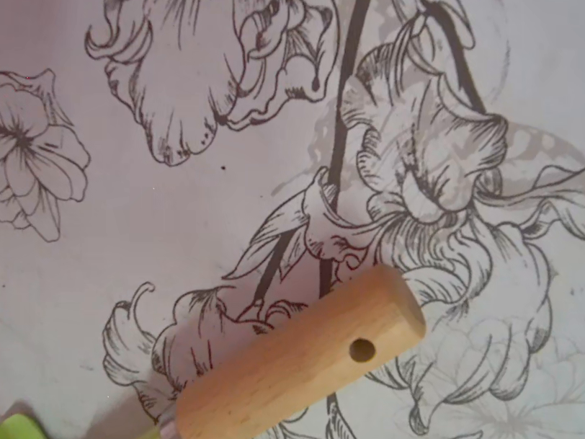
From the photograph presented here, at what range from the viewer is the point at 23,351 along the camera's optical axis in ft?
0.589

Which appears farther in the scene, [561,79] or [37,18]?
[37,18]

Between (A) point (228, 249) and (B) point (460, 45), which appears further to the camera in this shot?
(A) point (228, 249)

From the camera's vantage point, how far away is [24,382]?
0.595 ft

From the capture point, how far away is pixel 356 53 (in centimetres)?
14.4

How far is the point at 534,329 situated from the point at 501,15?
84 mm

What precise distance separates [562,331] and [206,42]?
134 mm

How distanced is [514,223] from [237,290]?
3.43 inches

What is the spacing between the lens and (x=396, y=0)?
0.460 ft

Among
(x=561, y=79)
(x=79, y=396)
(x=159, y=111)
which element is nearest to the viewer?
(x=561, y=79)

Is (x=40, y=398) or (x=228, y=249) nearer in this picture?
(x=228, y=249)

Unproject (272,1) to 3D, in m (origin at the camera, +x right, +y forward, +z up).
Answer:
(-0.006, 0.146, 0.061)

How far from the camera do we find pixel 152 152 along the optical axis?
6.29 inches

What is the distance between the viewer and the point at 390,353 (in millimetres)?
131

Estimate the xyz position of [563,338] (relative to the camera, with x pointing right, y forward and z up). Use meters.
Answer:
(0.079, 0.145, -0.032)

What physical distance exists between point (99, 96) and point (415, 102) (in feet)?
0.334

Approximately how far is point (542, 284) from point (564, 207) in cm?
2.2

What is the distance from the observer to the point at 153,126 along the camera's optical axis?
0.158m

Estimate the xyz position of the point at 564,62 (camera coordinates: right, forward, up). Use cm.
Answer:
(7.4, 13.5, 4.0)

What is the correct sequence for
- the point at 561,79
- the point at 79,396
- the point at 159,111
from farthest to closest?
the point at 79,396 > the point at 159,111 > the point at 561,79

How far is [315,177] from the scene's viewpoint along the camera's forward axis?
0.151 m

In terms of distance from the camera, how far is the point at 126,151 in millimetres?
161

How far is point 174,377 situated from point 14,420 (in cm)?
6.7
